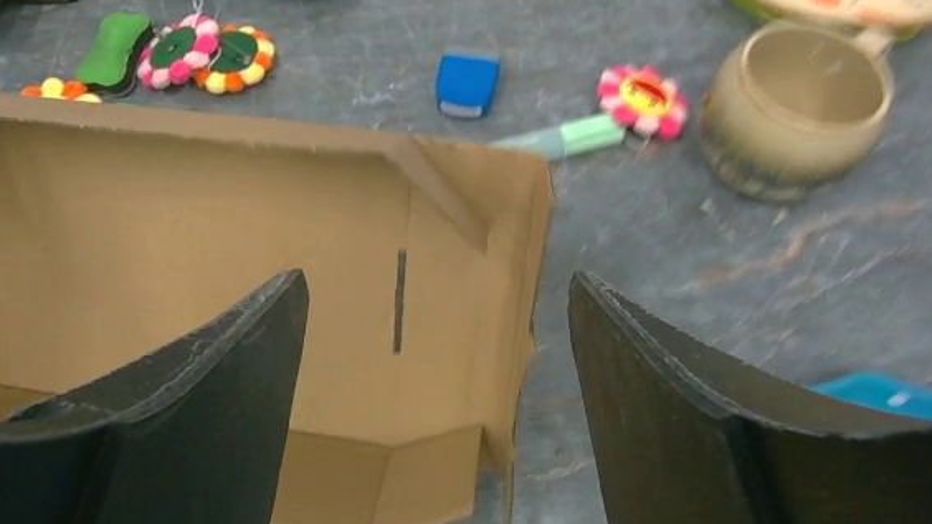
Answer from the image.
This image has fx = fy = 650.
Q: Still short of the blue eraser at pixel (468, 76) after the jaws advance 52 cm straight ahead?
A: no
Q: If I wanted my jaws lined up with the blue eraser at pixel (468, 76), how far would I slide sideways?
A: right 2.1 cm
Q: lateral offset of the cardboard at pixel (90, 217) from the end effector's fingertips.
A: left 18.6 cm
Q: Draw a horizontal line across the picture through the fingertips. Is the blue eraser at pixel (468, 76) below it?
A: no
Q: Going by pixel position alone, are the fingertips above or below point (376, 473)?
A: above
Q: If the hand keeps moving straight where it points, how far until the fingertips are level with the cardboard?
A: approximately 13.4 cm
